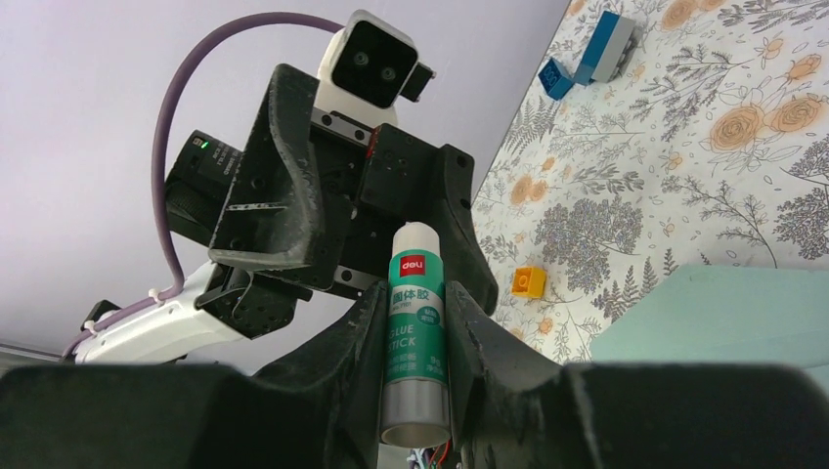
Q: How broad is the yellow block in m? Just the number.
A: 0.037
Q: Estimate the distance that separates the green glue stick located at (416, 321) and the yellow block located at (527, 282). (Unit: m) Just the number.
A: 0.376
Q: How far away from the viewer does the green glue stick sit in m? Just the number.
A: 0.126
